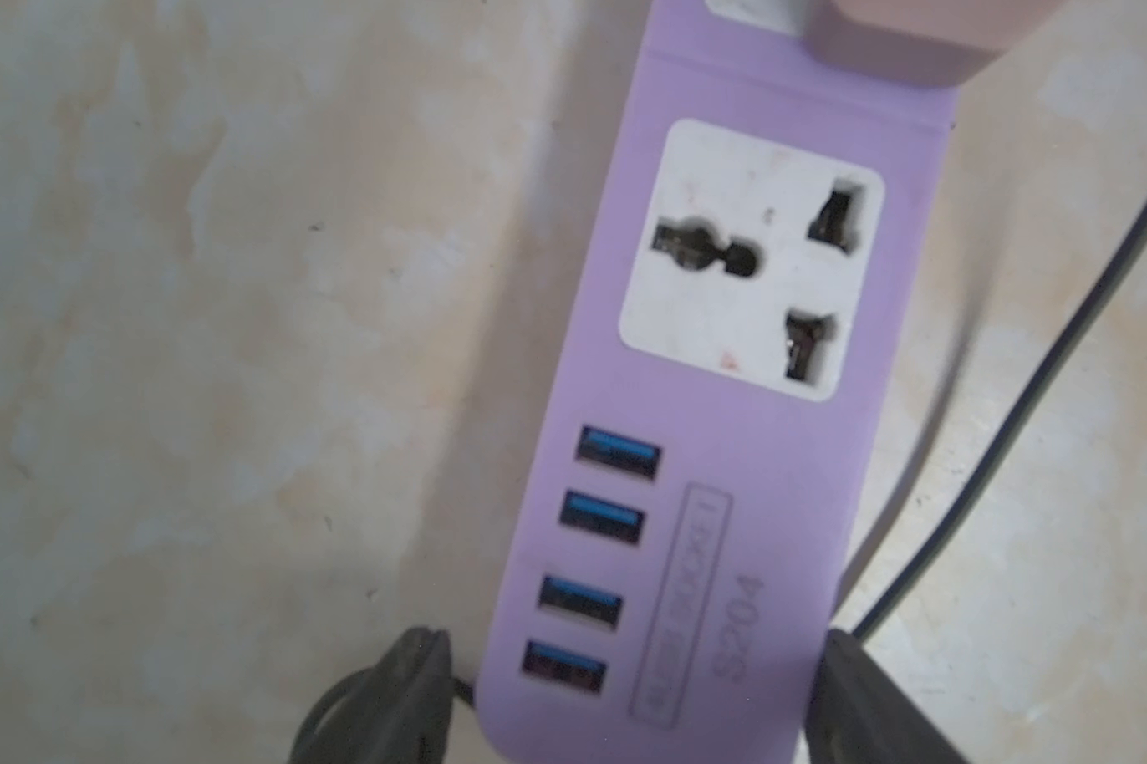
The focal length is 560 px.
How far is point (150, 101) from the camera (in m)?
0.109
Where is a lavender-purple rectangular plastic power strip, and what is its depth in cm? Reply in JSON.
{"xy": [690, 722], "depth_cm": 8.1}
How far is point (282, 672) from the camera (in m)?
0.105
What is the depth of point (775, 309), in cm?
8.2
